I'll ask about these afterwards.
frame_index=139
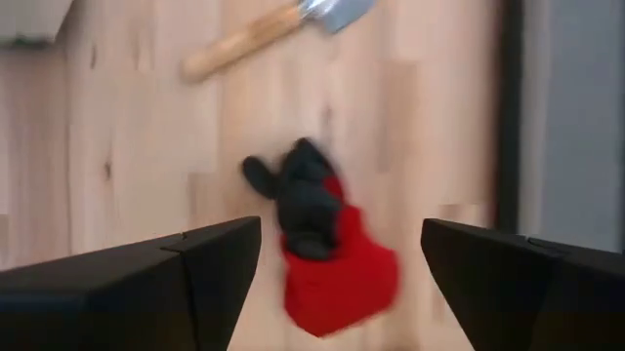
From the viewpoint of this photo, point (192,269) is 0.066 metres away.
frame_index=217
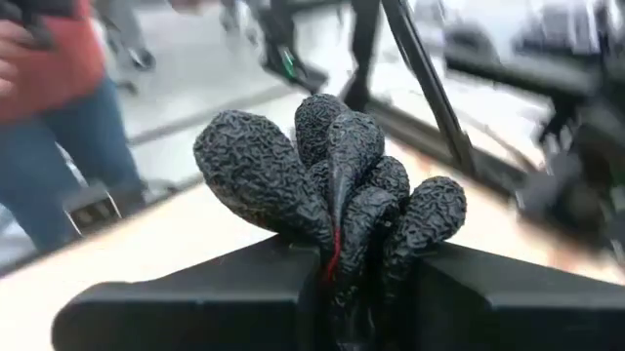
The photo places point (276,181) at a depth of 0.069 metres.
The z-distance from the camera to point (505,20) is 0.833 metres.
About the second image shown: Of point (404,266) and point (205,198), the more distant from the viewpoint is point (205,198).
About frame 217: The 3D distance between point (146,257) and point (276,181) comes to 0.335 metres.
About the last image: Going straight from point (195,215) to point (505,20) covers 0.916 metres.
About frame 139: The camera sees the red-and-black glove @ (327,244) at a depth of 0.186 metres.
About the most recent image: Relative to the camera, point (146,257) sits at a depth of 0.343 metres.
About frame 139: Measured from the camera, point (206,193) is 0.223 metres away.
